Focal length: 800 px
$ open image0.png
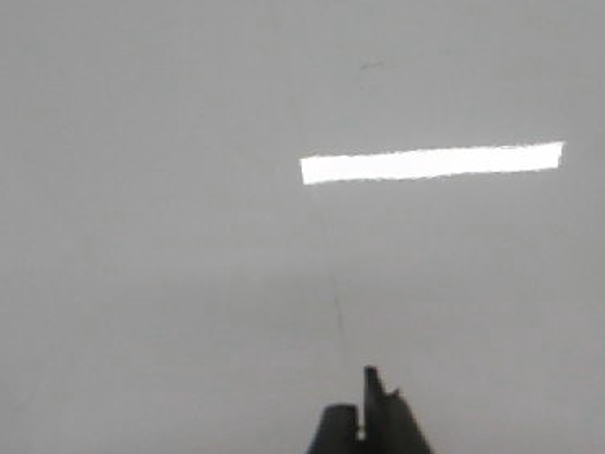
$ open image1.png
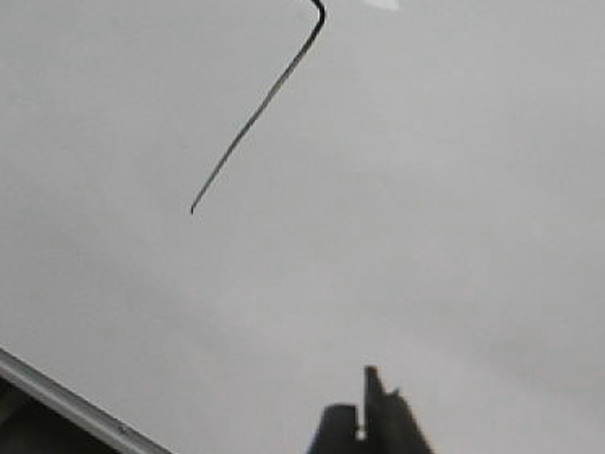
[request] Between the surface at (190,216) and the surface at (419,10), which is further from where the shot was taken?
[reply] The surface at (190,216).
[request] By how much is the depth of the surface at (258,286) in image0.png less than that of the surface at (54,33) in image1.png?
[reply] 18 centimetres.
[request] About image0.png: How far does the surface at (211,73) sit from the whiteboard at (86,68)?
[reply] 5 centimetres.
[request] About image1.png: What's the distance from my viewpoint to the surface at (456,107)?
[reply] 37 centimetres.
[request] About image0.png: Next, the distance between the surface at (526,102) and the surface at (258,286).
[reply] 13 centimetres.
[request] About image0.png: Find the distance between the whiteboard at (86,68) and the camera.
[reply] 33 centimetres.
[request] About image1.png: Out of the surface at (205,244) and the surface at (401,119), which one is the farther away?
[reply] The surface at (205,244).
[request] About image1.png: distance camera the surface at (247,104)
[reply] 43 centimetres.
